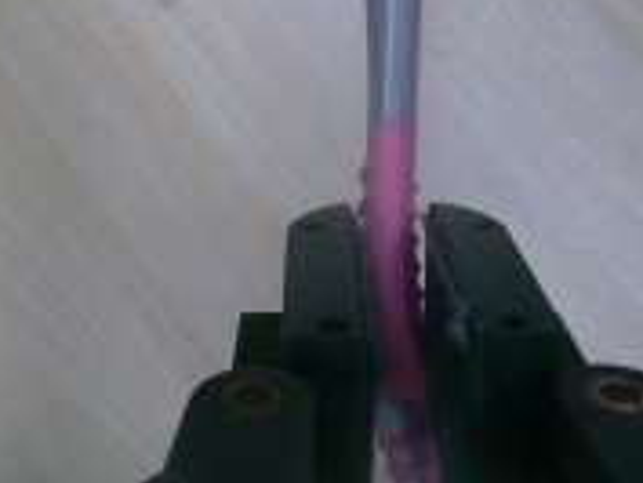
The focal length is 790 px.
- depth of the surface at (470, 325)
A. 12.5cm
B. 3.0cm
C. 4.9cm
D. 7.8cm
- D
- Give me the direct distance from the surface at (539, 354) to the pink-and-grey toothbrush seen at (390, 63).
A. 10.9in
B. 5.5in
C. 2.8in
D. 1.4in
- D
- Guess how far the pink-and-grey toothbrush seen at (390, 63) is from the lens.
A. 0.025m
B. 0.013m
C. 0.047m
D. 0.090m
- D
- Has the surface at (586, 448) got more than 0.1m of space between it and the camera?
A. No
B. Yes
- A
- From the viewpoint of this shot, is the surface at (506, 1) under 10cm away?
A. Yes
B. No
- B
